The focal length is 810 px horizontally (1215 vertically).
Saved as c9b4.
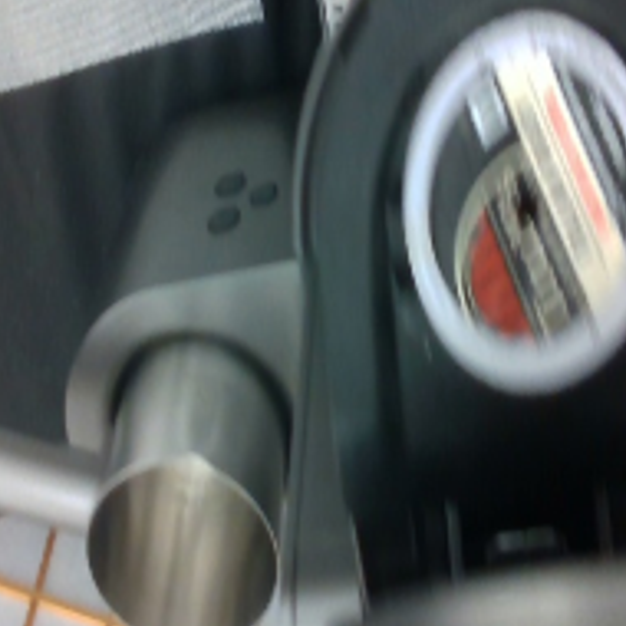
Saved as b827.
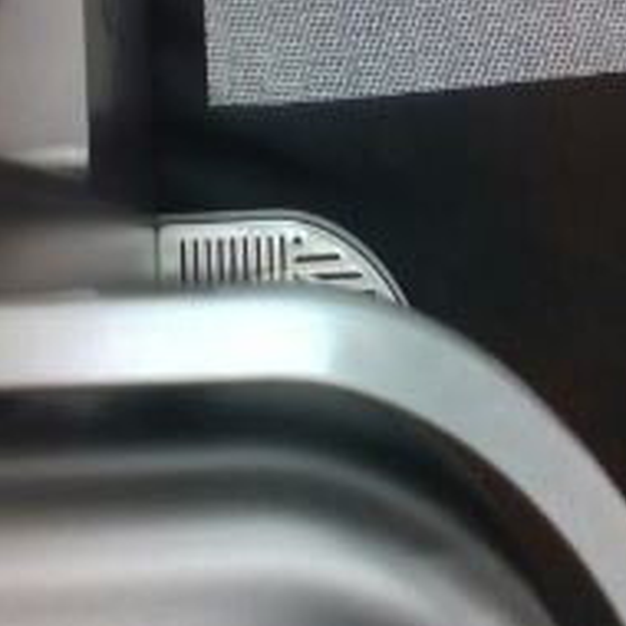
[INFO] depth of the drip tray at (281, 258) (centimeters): 36.8
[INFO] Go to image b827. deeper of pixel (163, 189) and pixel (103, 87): pixel (163, 189)
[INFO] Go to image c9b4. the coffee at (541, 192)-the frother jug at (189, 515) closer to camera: coffee
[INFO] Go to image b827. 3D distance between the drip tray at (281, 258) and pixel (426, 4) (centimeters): 10.9
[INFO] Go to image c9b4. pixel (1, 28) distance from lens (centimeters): 47.8
